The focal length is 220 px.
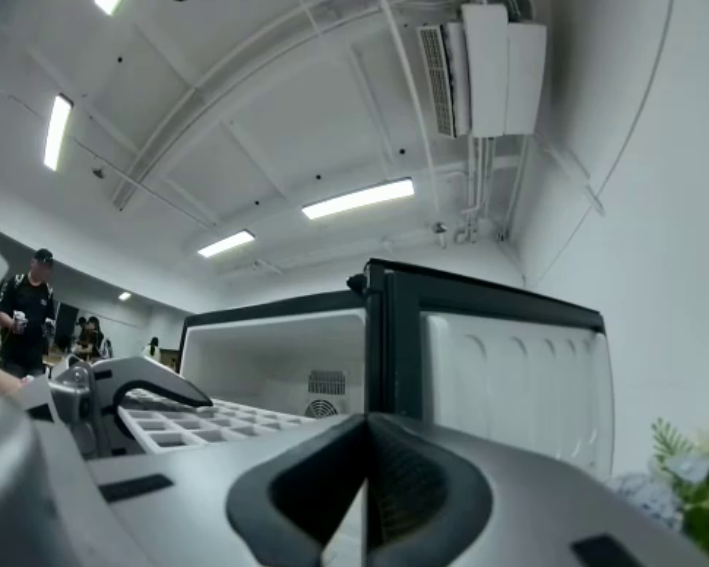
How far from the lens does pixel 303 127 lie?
2081 mm

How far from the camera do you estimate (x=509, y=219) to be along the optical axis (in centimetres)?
253.0

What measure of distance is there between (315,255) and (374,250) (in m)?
1.012

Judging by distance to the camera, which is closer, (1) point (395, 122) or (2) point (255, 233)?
(1) point (395, 122)

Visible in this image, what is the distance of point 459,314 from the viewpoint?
0.167 metres

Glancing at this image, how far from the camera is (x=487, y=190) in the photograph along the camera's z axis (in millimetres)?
2256

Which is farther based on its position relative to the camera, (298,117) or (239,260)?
(239,260)

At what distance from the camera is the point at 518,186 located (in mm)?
2050

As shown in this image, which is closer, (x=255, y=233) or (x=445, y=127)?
(x=445, y=127)

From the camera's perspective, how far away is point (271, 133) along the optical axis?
83.83 inches

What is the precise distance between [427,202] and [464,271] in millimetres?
1094

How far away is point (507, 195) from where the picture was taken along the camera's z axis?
238.7cm

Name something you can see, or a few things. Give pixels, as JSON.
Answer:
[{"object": "shelf", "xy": [215, 423]}]

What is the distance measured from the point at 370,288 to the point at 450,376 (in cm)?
8.4

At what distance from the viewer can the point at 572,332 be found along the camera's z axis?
0.206 m

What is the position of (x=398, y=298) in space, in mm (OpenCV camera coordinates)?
(30, 11, 150)

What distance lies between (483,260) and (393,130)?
209.4 centimetres

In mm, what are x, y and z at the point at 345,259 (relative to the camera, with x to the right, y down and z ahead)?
(-152, -417, 3784)
